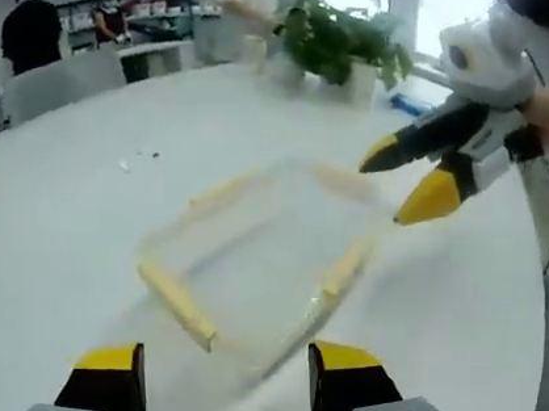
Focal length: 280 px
Answer this for the image: the big white worktop at 33,252 closer to the camera than the green plant at 336,41? Return a boolean.
Answer:
True
Which is closest to the camera between the spot at pixel 365,130 and the spot at pixel 57,293?
Answer:
The spot at pixel 57,293
The spot at pixel 164,22 and the spot at pixel 208,193: which of them is farther from the lens?
Answer:
The spot at pixel 164,22
does the spot at pixel 417,252 sit further than 530mm away from the lens
Return a boolean.
Answer:
False
What's the camera depth reading for the spot at pixel 456,280?
Answer:
243mm
Give me the range from the camera to the spot at pixel 339,226.
Answer:
294mm
